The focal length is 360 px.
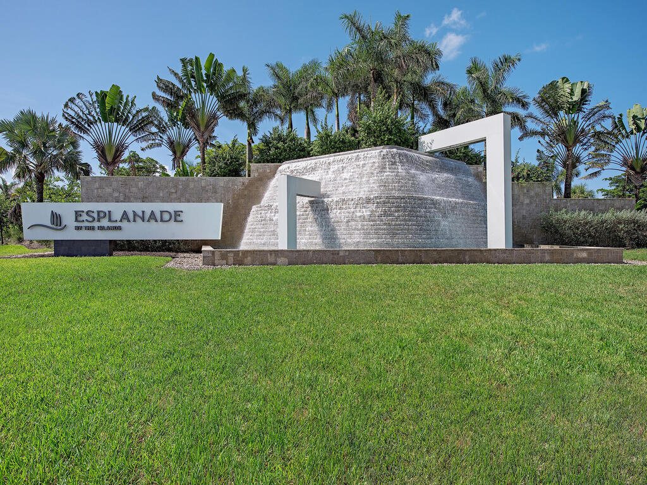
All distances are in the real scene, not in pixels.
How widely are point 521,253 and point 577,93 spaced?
1750 centimetres

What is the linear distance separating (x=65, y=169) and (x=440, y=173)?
23.7 m

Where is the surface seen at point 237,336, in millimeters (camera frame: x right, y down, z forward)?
(-865, 954, 3648)

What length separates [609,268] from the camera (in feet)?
31.0

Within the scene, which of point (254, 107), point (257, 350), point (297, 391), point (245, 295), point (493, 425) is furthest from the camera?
point (254, 107)

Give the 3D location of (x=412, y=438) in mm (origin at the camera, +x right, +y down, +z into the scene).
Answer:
(478, 1055, 1942)

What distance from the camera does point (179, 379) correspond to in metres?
2.63

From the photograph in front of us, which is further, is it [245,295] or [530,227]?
[530,227]

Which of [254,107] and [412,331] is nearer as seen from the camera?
[412,331]

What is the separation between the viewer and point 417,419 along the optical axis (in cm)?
213

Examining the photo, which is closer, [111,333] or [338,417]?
[338,417]

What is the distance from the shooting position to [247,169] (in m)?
22.4

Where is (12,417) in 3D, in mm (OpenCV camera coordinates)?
(-1860, 1048, 2158)

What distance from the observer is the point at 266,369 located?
9.36 ft

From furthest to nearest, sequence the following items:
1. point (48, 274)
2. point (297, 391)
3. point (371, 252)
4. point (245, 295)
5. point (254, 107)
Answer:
point (254, 107)
point (371, 252)
point (48, 274)
point (245, 295)
point (297, 391)

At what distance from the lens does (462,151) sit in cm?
2881

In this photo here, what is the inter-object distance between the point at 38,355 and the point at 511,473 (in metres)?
3.66

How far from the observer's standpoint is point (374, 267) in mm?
9633

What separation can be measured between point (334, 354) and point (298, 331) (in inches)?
30.9

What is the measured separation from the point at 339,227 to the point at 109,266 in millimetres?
8838

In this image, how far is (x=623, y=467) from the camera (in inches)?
69.9

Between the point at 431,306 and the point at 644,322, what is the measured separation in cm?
241

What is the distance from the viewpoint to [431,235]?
15.2 metres
